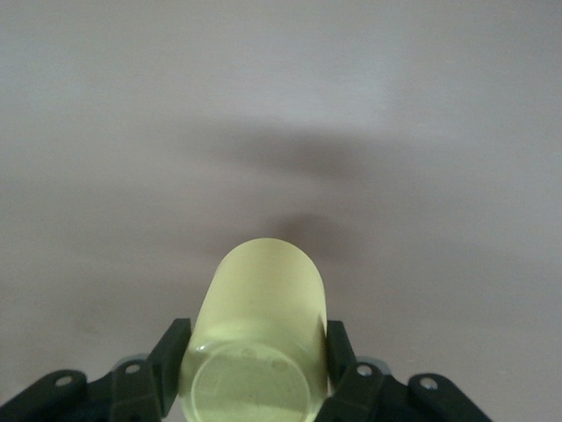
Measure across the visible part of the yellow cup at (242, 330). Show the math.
True size ≈ 5.3 cm
Edge pixels: (194, 330), (325, 330)
Size in pixels = 325 − 194 = 131 px
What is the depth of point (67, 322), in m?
0.37
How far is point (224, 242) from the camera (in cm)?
33.2
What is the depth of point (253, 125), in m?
0.30
